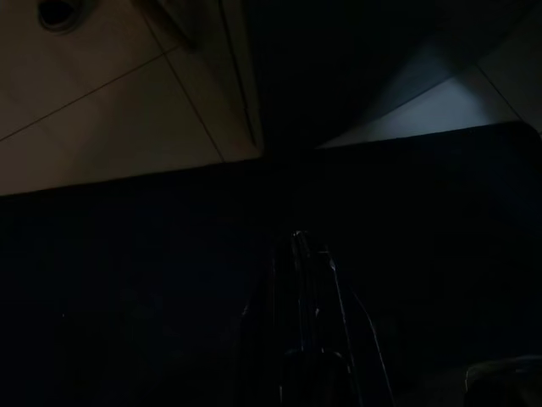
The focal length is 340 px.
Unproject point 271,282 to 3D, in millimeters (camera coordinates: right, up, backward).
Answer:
(-1, -19, -84)

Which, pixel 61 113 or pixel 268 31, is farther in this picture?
pixel 61 113

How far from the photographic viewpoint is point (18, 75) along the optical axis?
2.639ft

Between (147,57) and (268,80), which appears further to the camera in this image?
(147,57)

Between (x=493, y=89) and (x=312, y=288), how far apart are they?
0.792m

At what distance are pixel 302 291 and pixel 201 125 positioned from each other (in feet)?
2.273

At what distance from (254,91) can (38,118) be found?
2.247 feet

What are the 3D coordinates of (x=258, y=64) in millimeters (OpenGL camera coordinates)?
(-14, 127, -306)

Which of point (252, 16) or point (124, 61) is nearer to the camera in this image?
point (252, 16)

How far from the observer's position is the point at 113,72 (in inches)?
30.97

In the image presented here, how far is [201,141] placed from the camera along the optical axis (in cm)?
71.7

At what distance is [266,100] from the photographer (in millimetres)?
380

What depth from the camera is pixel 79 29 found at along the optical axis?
2.677ft

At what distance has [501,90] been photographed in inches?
27.00

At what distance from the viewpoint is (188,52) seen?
2.526ft

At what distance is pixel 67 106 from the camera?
0.786m

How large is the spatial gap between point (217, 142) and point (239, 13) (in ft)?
1.539

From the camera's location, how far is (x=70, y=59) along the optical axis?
801 mm

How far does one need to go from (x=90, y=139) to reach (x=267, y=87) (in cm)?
58.2

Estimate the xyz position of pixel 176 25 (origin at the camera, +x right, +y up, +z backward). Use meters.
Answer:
(-0.201, 0.371, -0.691)

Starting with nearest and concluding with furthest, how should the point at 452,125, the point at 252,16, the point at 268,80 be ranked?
the point at 252,16 < the point at 268,80 < the point at 452,125

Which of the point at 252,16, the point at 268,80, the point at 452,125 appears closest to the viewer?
the point at 252,16

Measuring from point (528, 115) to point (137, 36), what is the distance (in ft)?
2.845
